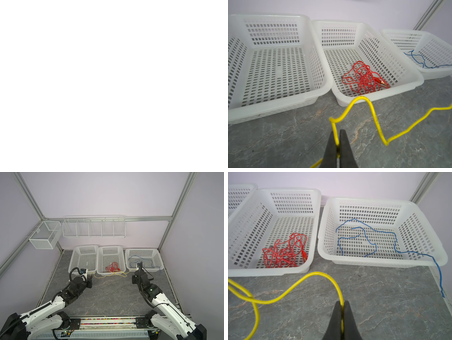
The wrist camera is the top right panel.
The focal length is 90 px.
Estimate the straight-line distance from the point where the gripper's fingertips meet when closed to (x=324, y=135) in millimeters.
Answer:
157

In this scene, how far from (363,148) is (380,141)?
0.049 m

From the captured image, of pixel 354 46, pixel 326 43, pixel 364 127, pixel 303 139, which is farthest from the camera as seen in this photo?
pixel 354 46

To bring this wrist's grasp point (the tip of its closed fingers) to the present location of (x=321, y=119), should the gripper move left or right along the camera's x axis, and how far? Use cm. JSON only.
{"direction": "left", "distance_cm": 4.6}

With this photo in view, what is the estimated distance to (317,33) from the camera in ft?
1.241

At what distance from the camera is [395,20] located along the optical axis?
1.907 ft

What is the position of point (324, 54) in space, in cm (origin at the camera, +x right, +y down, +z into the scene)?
(-4.0, -6.9, 23.4)

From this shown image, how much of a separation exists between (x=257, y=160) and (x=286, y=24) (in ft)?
1.288

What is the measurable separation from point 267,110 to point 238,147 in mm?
136

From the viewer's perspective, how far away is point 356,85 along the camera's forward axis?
339 mm

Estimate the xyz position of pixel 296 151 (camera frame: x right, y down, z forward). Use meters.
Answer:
(-0.094, 0.138, 0.202)

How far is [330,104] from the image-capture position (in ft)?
0.923

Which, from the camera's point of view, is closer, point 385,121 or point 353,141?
point 353,141

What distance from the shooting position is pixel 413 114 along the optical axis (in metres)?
0.321

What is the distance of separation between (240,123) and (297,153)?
150 mm

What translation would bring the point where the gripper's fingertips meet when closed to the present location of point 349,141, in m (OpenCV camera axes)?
(0.029, 0.082, 0.142)

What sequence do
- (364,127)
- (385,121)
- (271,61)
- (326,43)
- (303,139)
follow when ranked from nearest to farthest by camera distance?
(303,139) < (364,127) < (385,121) < (271,61) < (326,43)

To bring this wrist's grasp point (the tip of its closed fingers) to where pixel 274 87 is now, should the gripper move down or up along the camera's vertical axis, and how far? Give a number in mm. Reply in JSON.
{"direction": "up", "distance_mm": 41}

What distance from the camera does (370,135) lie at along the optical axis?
0.833ft

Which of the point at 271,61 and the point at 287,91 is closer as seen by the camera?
the point at 287,91

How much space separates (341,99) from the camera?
0.578 ft

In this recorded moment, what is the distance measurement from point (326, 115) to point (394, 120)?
20.6 centimetres

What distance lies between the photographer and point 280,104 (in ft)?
0.481

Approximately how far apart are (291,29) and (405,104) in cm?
49.7

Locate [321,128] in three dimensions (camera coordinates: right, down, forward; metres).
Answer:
(-0.048, 0.106, 0.239)

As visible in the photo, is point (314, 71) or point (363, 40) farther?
point (363, 40)

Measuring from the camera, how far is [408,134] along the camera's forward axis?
278 millimetres
